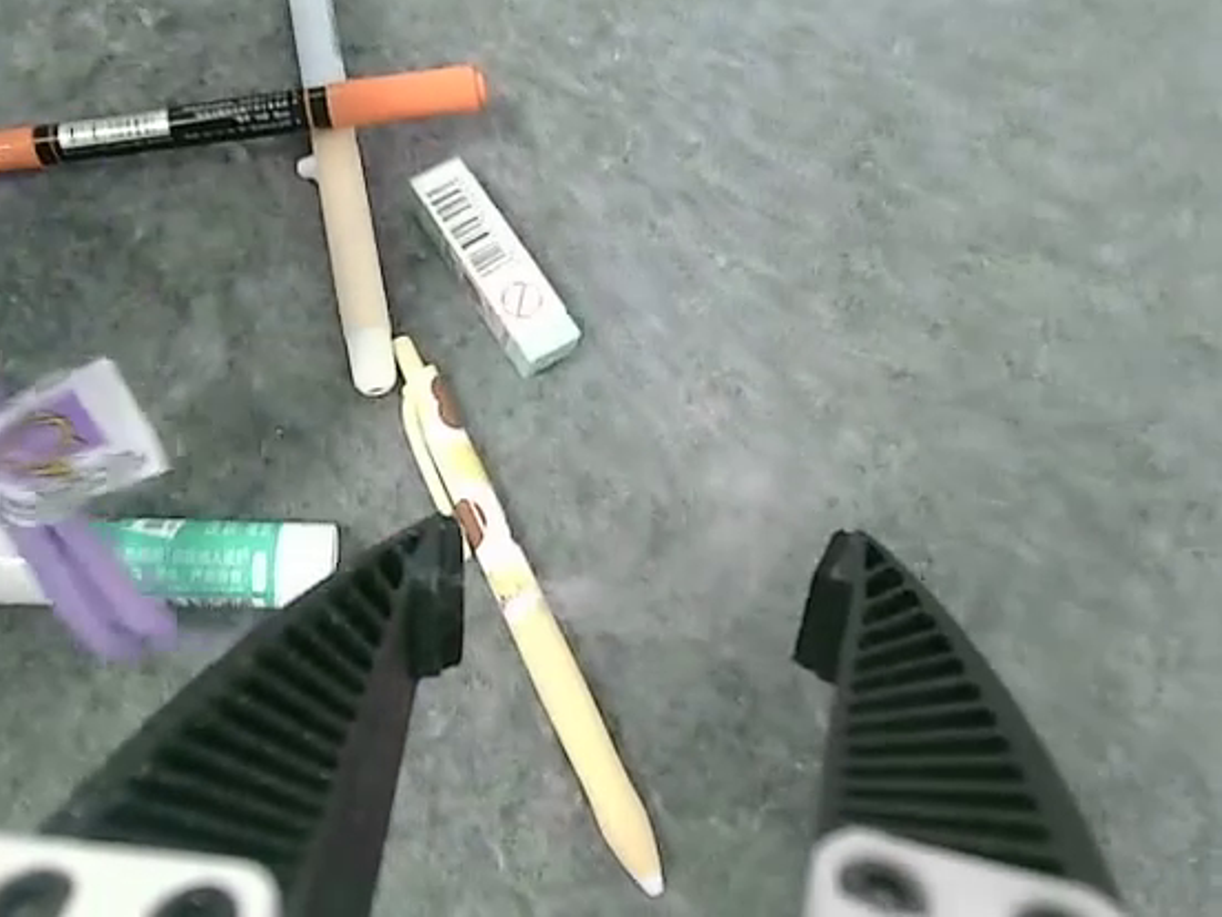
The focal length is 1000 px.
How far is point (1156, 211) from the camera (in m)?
0.32
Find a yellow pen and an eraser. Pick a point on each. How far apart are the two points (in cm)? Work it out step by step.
Yellow pen: at (512, 610), depth ≈ 23.8 cm
Eraser: at (492, 266), depth ≈ 26.4 cm
Difference across the image ≈ 8.5 cm
Depth difference = 26.4 - 23.8 = 2.6 cm
Distance = sqrt(difference across the image^2 + depth difference^2) = sqrt(8.5^2 + 2.6^2) = 8.9 cm
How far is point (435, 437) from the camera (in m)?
0.25
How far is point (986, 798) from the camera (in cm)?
8.4
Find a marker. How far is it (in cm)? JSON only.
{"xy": [211, 118], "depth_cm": 26.5}
